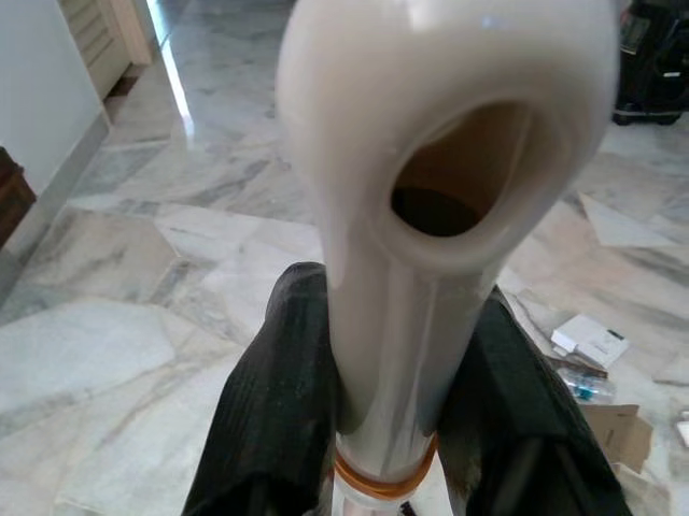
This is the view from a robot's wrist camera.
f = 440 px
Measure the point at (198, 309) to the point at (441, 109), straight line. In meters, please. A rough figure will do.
1.06 m

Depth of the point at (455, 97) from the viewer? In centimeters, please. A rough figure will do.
5 cm

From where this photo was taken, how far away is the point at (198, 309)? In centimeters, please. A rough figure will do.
103 cm

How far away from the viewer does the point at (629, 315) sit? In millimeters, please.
1012 mm

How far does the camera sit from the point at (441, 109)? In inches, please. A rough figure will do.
2 in

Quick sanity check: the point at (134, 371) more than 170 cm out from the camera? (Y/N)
N

